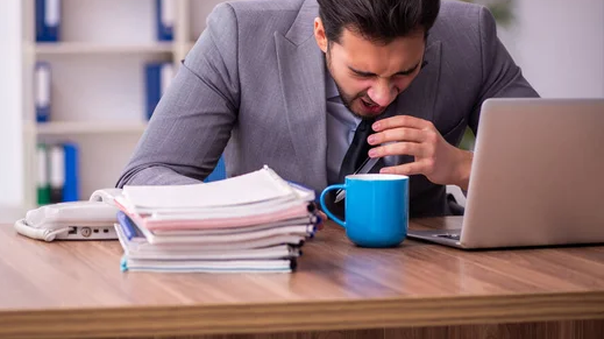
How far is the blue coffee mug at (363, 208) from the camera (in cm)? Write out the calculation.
Opposite edges: (320, 207), (408, 207)
True span across the line of sight ≈ 19.5 cm
Span in the image = 408 - 320 = 88 px
Focal length ≈ 1520 px
Depth = focal length × true span / span in the image = 1520 × 19.5 / 88 = 336.8 cm
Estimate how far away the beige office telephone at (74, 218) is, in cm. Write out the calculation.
Opposite edges: (15, 222), (117, 219)
True span across the line of sight ≈ 23.4 cm
Span in the image = √((117 - 15)² + (222 - 219)²) = 102 px
Depth = focal length × true span / span in the image = 1520 × 23.4 / 102 = 348.7 cm
